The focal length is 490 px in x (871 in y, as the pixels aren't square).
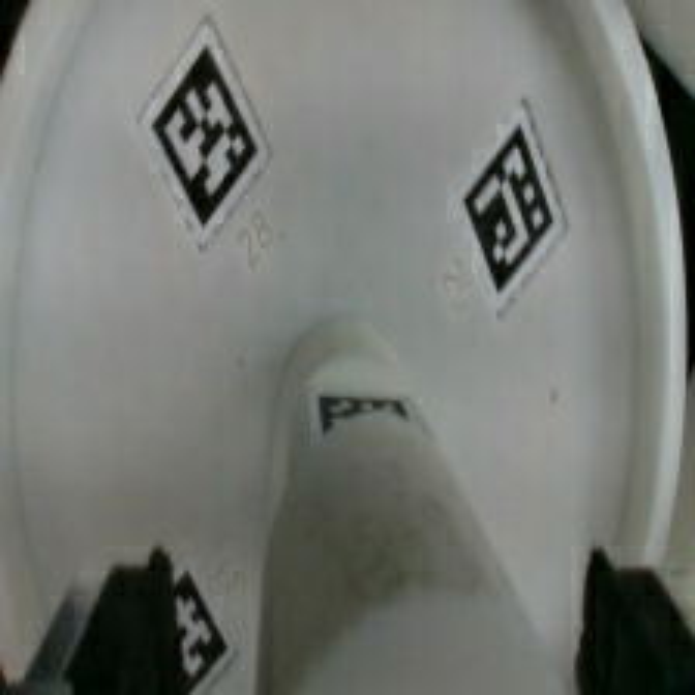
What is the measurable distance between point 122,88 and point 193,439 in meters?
0.060

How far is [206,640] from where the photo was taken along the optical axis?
0.160 metres

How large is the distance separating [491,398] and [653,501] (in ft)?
0.180

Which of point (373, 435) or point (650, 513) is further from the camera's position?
point (650, 513)

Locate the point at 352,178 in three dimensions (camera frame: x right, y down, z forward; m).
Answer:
(0.000, -0.027, 0.145)

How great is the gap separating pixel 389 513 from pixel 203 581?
0.103 m

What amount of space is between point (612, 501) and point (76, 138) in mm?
179

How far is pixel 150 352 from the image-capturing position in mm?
145

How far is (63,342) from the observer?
0.142 metres

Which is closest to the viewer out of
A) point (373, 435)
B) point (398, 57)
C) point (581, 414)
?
point (373, 435)

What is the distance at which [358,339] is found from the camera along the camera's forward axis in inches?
5.74

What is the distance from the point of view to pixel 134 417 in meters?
0.147

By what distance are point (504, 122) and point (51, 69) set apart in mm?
126

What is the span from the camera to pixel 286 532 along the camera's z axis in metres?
0.084

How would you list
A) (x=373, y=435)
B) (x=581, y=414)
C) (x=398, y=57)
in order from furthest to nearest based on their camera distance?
1. (x=581, y=414)
2. (x=398, y=57)
3. (x=373, y=435)

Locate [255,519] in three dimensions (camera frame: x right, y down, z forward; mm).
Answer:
(-31, 32, 156)

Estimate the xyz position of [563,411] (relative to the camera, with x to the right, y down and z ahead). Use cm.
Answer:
(6.9, 1.3, 16.2)

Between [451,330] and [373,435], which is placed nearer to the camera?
[373,435]

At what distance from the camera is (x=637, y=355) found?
0.160m

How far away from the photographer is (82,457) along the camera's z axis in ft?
0.483

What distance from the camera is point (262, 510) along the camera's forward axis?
0.511 ft

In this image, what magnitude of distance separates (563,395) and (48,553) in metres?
0.164
